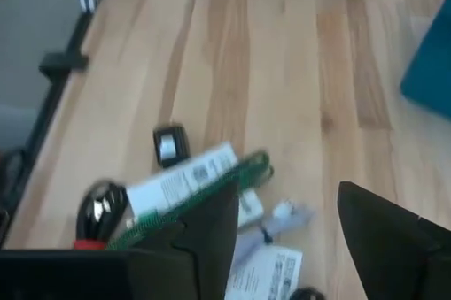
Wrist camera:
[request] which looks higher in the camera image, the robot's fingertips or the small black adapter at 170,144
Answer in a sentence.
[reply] The small black adapter at 170,144 is higher in the camera image.
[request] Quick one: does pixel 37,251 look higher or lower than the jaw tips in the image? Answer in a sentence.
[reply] In the image, pixel 37,251 appears lower than the jaw tips.
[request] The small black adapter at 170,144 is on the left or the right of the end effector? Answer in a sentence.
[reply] Aligning the TCP with the small black adapter at 170,144 requires a shift to the left.
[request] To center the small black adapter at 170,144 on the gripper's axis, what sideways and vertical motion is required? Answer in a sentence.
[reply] It's 104 millimeters left and 48 millimeters down in the gripper's frame.
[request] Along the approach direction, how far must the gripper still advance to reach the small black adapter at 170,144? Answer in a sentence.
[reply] The gripper's remaining advance to be level with the small black adapter at 170,144 is 174 millimeters.
